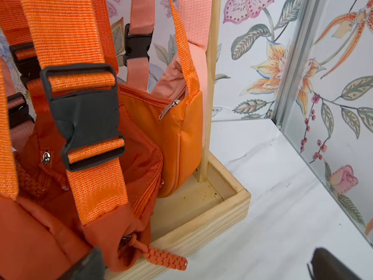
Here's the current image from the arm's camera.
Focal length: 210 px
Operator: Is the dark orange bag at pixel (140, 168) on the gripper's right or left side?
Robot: Left
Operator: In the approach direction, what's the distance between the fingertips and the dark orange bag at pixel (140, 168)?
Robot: 188 millimetres
